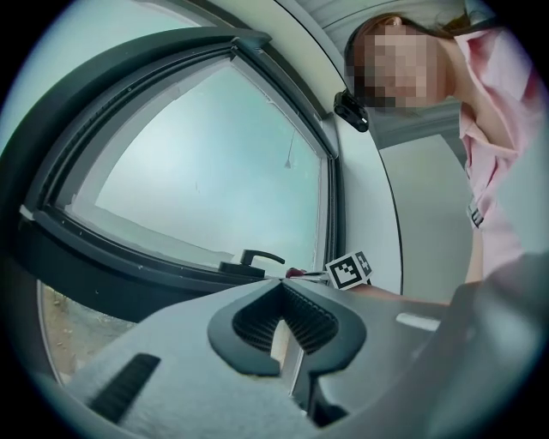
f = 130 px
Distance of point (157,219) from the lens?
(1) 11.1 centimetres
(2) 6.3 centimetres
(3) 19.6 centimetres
(3)
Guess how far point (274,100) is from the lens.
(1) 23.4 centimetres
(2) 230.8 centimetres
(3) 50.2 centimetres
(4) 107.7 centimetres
(3)
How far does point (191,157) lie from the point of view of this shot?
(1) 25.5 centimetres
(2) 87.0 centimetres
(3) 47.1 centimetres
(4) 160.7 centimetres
(1)
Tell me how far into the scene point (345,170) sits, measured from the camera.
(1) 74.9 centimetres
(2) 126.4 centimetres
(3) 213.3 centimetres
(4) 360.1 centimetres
(1)
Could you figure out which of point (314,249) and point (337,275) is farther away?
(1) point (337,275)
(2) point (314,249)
(2)
